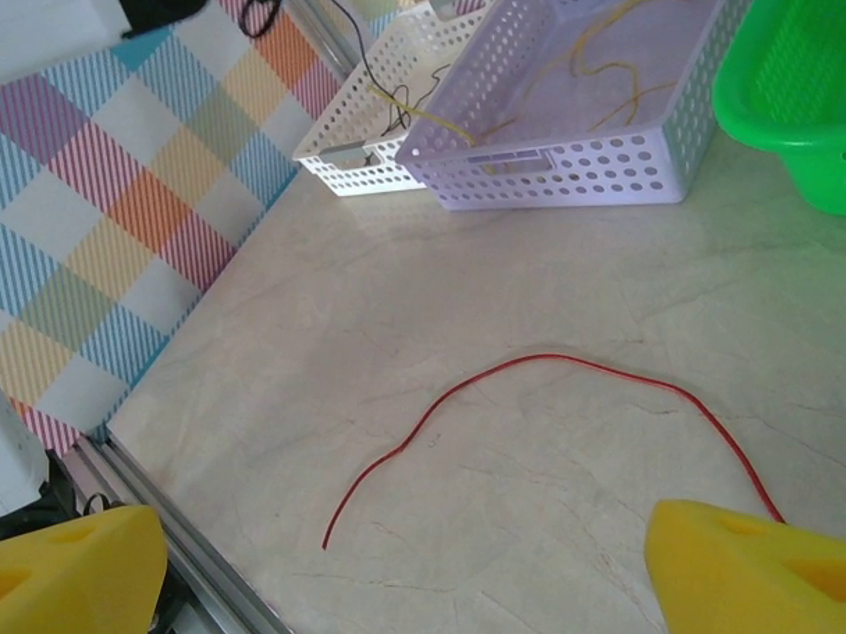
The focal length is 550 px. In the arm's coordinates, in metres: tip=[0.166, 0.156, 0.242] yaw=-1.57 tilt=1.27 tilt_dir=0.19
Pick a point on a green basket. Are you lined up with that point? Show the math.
Green basket: pixel (779, 93)
Spot straight below the gripper: below the picture
Error right in the picture ≈ 0.169 m
Error up in the picture ≈ 0.288 m
Picture right, in the arm's axes = (cos(yaw), sin(yaw)) = (cos(-1.57), sin(-1.57)) = (0.001, -1.000)
Picture up, in the arm's axes = (-sin(yaw), cos(yaw)) = (1.000, 0.001)
Move = error right × picture right + error up × picture up = 0.169 × (0.001, -1.000) + 0.288 × (1.000, 0.001) = (0.288, -0.169) m
Goal = tip + move = (0.166, 0.156) + (0.288, -0.169) = (0.454, -0.013) m
Distance to move = √(0.288² + (-0.169)²) = 0.334 m
Lined up (within 0.02 m)? 0.334 ≥ 0.02, so no
